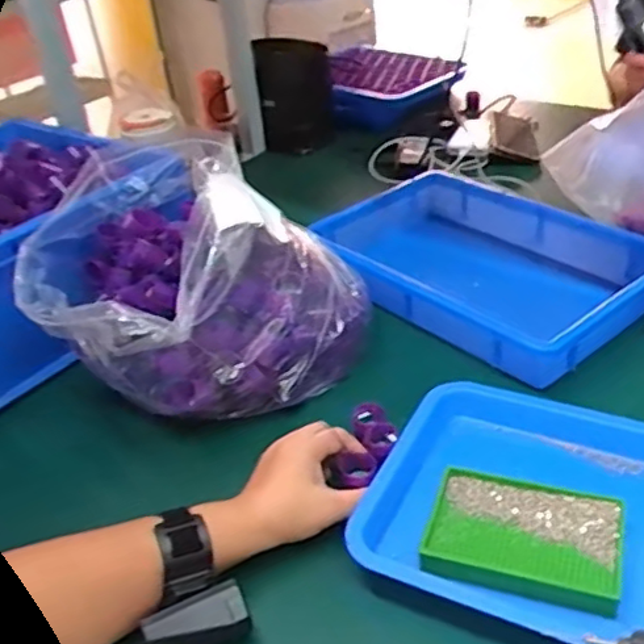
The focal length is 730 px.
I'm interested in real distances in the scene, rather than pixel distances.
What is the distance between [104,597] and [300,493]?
155 mm

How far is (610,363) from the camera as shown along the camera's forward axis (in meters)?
0.777

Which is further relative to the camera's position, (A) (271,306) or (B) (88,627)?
(A) (271,306)

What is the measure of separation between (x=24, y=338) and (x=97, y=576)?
295 millimetres

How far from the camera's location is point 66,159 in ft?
2.897

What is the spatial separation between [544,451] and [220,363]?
294 millimetres

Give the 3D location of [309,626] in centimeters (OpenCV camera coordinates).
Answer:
(-0.9, 21.7, 52.2)

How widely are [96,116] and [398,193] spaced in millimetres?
1442

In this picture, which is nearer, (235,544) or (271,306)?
(235,544)

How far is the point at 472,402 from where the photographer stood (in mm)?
662

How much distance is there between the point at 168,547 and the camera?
0.503 m

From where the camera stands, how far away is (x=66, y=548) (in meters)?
0.495

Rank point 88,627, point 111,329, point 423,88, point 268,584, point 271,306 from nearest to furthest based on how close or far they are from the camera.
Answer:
1. point 88,627
2. point 268,584
3. point 111,329
4. point 271,306
5. point 423,88

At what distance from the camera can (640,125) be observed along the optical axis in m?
0.935

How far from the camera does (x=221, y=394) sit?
65.8 cm

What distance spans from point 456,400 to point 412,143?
613 millimetres

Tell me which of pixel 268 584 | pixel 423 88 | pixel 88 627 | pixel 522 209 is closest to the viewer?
pixel 88 627

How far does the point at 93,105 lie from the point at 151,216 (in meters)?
1.509

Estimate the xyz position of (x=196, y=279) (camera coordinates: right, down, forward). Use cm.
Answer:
(-11.2, -3.8, 65.1)

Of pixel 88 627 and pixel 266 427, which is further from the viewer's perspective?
pixel 266 427

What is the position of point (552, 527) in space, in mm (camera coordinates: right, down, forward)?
(171, 153, 539)

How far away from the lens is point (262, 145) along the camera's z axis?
1.302 metres

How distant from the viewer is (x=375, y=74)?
142.3 centimetres
